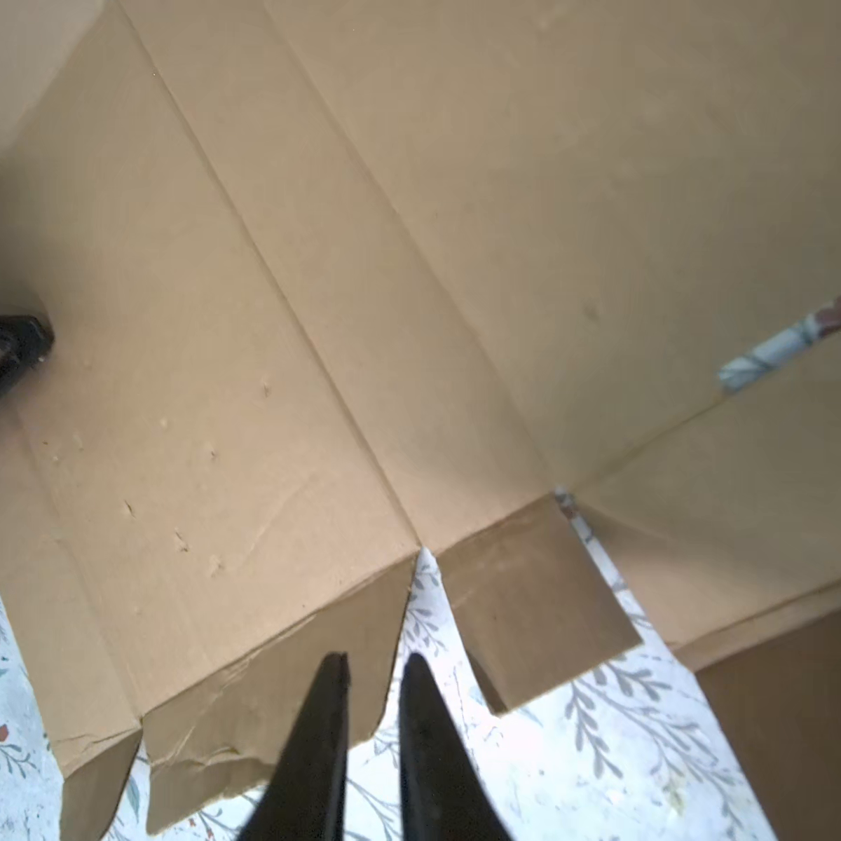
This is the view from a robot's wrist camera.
is it lined up with the sheet at [308, 291] within 3 cm or not
Return JSON.
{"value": false}
what's the forward distance to the sheet at [308, 291] from the fingertips along the approach axis
(Unit: centimeters) Round it. Return JSON.
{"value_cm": 12}
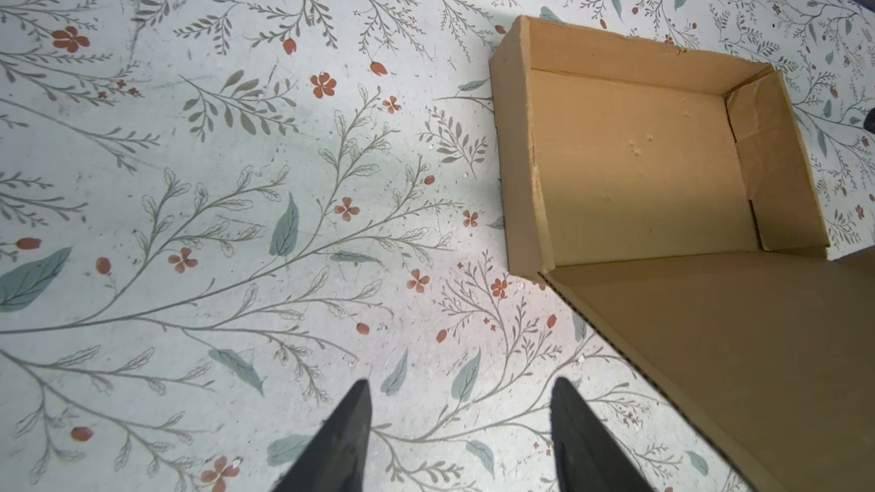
what's the forward distance to the box at [640, 165] from the fingertips along the approach axis
(Unit: centimeters) Round it. Return JSON.
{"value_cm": 22}
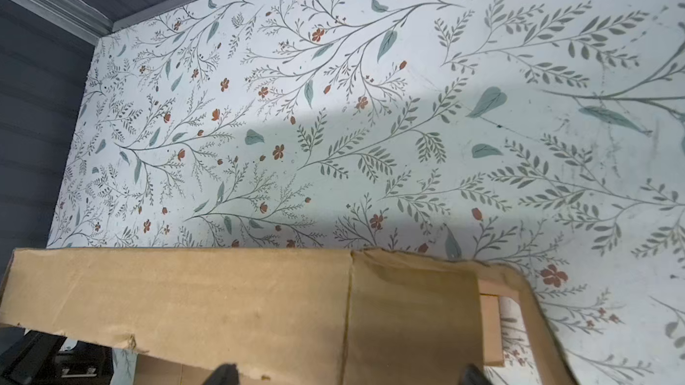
what's the forward distance to the cardboard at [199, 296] from the fingertips along the approach axis
(Unit: centimeters) Round it. Return JSON.
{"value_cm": 5}
